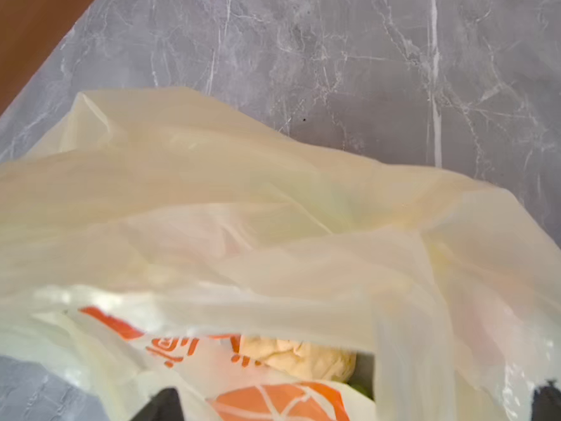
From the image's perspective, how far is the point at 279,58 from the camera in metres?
0.372

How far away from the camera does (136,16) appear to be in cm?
47.9

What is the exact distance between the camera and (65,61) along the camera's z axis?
0.522 meters

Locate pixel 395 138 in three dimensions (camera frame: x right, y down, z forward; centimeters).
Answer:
(8.6, -5.0, 30.3)

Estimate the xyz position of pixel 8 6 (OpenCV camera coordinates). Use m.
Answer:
(-0.303, -0.222, 0.535)

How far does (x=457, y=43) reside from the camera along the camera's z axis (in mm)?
291

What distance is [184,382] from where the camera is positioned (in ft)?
0.599

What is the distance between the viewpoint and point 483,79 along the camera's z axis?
27.7 cm

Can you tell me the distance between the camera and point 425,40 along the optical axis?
30.5 cm

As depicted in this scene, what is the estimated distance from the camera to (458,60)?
288 millimetres

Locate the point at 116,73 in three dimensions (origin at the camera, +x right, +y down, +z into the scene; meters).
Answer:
(-0.165, -0.137, 0.474)

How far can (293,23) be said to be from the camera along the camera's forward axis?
0.371 metres

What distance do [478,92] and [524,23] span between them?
0.058 meters

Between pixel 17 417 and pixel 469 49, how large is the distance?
1.560 ft
